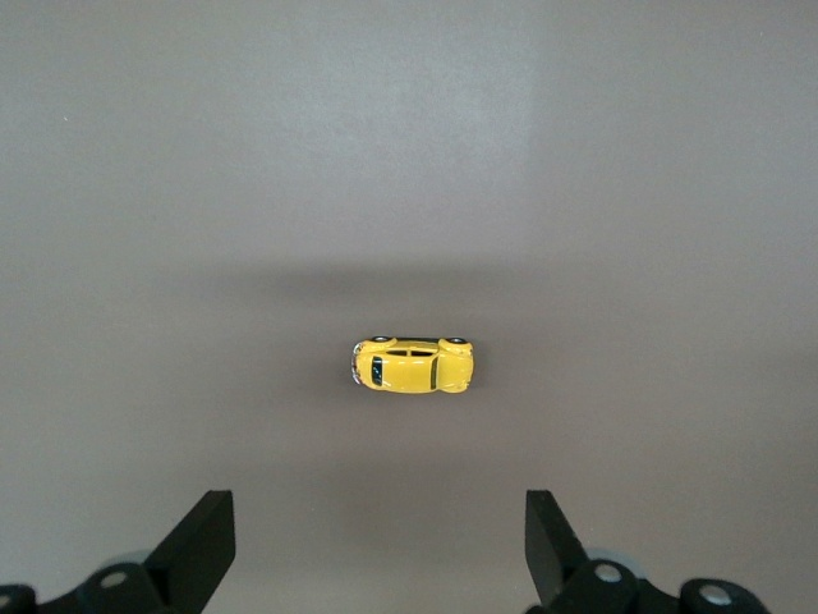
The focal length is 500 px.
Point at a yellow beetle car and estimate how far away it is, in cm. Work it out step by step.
Position in the image: (413, 366)
Edge pixels: (351, 364), (473, 366)
Apparent size = √((473 - 351)² + (366 - 364)²) = 122 px
True size ≈ 10.8 cm
Distance = focal length · true size / apparent size = 500 · 10.8 / 122 = 44.3 cm
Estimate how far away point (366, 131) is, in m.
0.410
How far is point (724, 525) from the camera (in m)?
0.512
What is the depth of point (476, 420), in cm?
47.6
